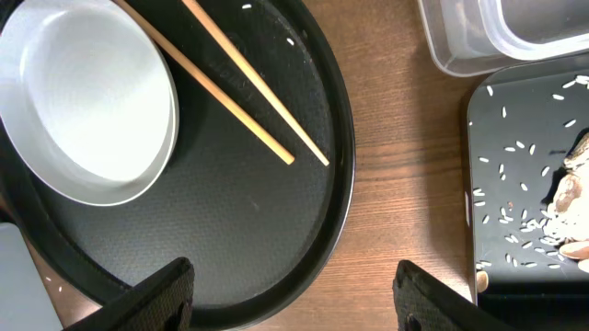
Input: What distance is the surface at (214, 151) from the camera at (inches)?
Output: 10.4 in, roughly.
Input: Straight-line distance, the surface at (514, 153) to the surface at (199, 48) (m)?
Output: About 0.255 m apart.
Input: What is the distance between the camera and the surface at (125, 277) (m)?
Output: It's roughly 0.323 m from the lens.
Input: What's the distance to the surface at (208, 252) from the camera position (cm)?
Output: That's 29.0 cm.
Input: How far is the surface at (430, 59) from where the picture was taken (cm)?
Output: Around 21.5 cm.
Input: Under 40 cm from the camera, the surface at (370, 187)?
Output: Yes
